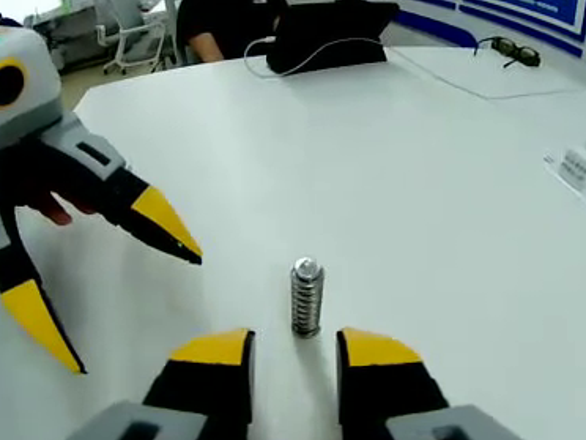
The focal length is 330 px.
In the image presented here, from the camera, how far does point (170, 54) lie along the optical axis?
69.84 inches

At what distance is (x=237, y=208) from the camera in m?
0.262

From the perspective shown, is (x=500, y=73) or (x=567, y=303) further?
(x=500, y=73)

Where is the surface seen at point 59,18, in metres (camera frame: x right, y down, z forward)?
(-3.010, -2.409, 2.836)

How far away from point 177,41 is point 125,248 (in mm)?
1013

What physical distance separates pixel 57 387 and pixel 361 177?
0.943ft

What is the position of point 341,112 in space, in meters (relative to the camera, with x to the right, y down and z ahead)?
(0.059, -0.131, 0.390)

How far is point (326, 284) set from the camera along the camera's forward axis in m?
0.209

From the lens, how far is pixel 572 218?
0.778 feet

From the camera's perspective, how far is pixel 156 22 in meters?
1.561

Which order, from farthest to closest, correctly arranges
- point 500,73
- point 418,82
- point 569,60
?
point 569,60, point 500,73, point 418,82

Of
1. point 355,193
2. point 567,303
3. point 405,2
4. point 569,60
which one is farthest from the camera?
point 405,2

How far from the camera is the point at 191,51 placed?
0.991 metres

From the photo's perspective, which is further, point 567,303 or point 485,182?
point 485,182

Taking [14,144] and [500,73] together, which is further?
[500,73]

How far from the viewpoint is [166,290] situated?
203 millimetres

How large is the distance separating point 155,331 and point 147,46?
225.4 cm

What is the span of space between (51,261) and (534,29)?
2.526m

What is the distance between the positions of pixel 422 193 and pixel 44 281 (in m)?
0.318

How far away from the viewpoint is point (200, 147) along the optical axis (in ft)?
1.099

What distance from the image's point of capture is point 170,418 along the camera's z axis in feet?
0.182

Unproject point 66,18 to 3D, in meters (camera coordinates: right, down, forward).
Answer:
(-2.908, -2.416, 2.890)

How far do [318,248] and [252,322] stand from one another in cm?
7.2
